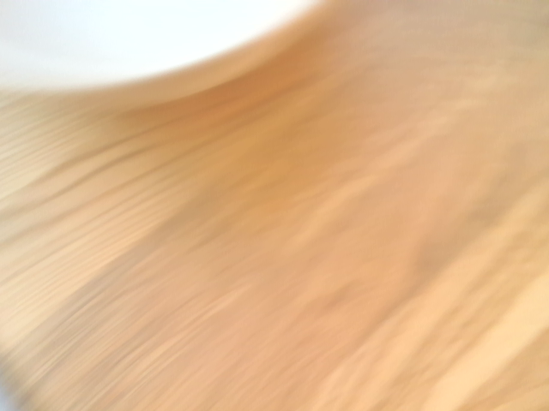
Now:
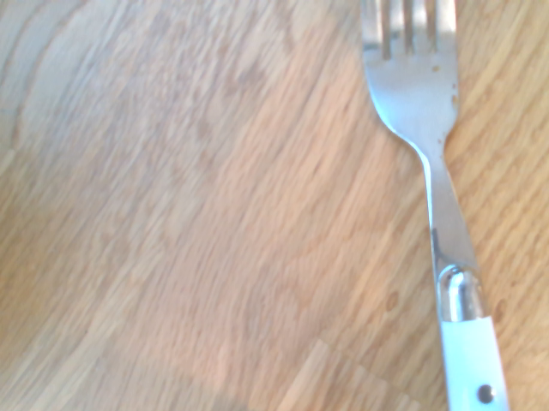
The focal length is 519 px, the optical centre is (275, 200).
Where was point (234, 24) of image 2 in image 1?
out of view
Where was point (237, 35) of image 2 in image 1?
out of view
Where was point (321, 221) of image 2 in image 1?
out of view
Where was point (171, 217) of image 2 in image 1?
[467, 82]
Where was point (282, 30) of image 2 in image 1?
out of view
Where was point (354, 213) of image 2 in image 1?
out of view
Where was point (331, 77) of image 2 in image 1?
out of view
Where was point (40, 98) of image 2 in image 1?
out of view
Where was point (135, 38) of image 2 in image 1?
out of view
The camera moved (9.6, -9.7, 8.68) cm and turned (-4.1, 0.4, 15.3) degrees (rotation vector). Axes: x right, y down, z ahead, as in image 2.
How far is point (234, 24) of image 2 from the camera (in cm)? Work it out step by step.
Same point in image 1: out of view, so can't triangulate
Estimated depth ~ 15.4 cm
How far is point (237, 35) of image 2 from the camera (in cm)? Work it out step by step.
Same point in image 1: out of view, so can't triangulate
Estimated depth ~ 15.4 cm
